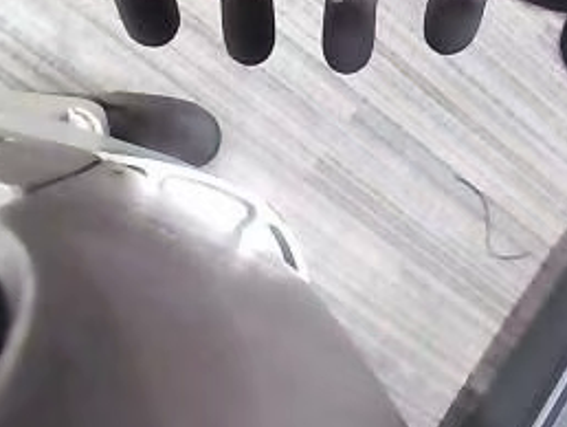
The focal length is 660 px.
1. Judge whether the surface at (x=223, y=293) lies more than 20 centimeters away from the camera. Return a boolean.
false
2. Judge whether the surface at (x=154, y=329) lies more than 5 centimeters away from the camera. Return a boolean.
true
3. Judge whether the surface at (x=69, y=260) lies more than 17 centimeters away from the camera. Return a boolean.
false
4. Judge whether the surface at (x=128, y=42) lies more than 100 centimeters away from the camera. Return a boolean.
false
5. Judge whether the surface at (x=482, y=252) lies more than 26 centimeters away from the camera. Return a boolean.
true
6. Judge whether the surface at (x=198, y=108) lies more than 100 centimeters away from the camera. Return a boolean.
false
